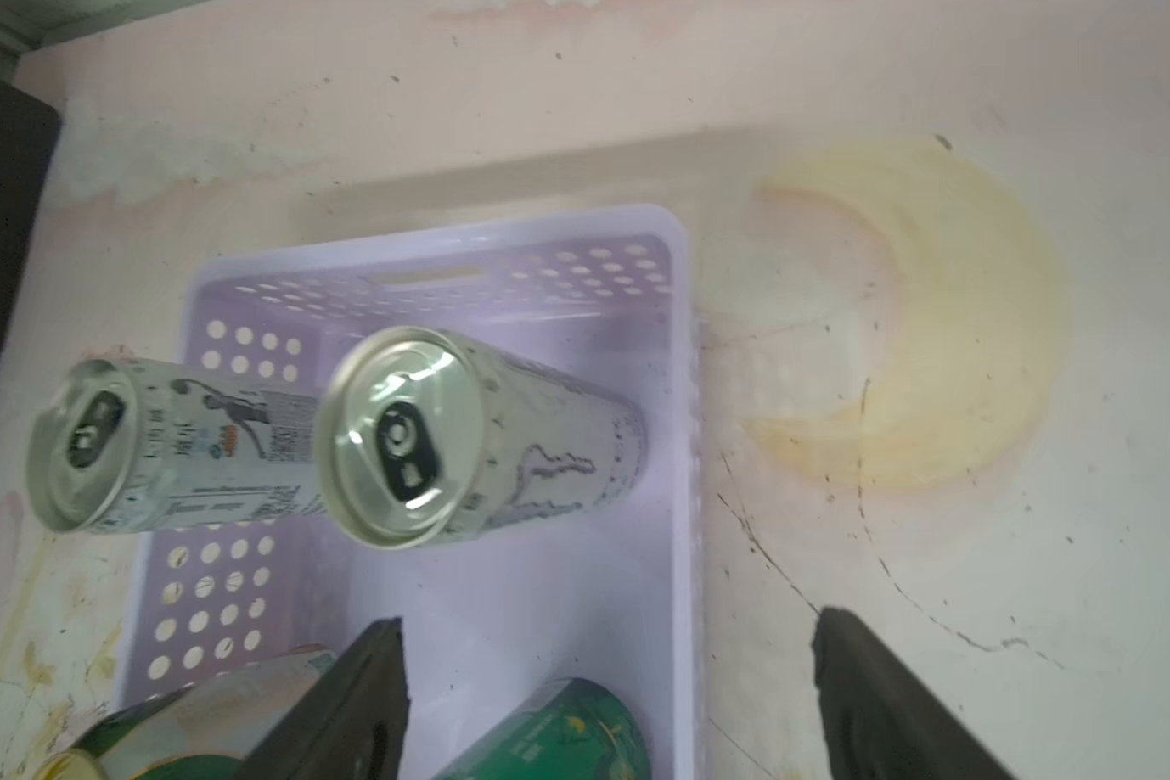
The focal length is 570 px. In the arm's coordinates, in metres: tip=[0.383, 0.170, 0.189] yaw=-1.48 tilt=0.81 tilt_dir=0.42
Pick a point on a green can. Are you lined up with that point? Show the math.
Green can: pixel (554, 779)
Where the gripper would land if it went straight down: (733, 559)
Offset right in the picture ≈ -0.054 m
Offset up in the picture ≈ -0.060 m
Picture right, in the arm's axes = (cos(yaw), sin(yaw)) = (cos(-1.48), sin(-1.48)) = (0.091, -0.996)
Picture up, in the arm's axes = (-sin(yaw), cos(yaw)) = (0.996, 0.091)
Move = offset right × picture right + offset up × picture up = -0.054 × (0.091, -0.996) + (-0.060) × (0.996, 0.091) = (-0.065, 0.048) m
Target = tip + move = (0.383, 0.170) + (-0.065, 0.048) = (0.318, 0.218) m
Distance to move = √((-0.065)² + 0.048²) = 0.081 m
Lined up (within 0.02 m)? 0.081 ≥ 0.02, so no
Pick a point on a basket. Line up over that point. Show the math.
Basket: pixel (570, 595)
Where the gripper would land if it went straight down: (733, 559)
Offset right in the picture ≈ -0.077 m
Offset up in the picture ≈ -0.018 m
Picture right, in the arm's axes = (cos(yaw), sin(yaw)) = (cos(-1.48), sin(-1.48)) = (0.091, -0.996)
Picture up, in the arm's axes = (-sin(yaw), cos(yaw)) = (0.996, 0.091)
Move = offset right × picture right + offset up × picture up = -0.077 × (0.091, -0.996) + (-0.018) × (0.996, 0.091) = (-0.025, 0.075) m
Target = tip + move = (0.383, 0.170) + (-0.025, 0.075) = (0.358, 0.245) m
Distance to move = √((-0.025)² + 0.075²) = 0.079 m
Lined up to begin with (within 0.02 m)? 0.079 ≥ 0.02, so no
